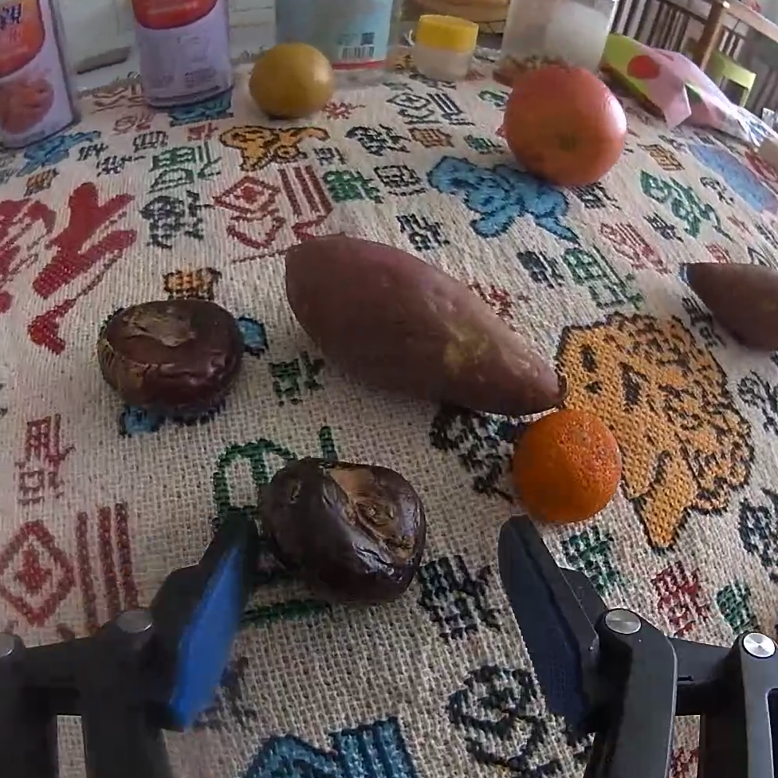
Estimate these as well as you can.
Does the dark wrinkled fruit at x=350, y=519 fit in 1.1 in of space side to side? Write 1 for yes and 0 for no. 0
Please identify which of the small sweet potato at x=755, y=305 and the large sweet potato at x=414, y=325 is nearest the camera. large sweet potato
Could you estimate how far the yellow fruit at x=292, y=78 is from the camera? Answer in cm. 23.6
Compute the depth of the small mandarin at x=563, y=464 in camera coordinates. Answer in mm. 125
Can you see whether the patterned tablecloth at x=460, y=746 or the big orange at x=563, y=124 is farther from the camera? big orange
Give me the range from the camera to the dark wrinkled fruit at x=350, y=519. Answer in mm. 108
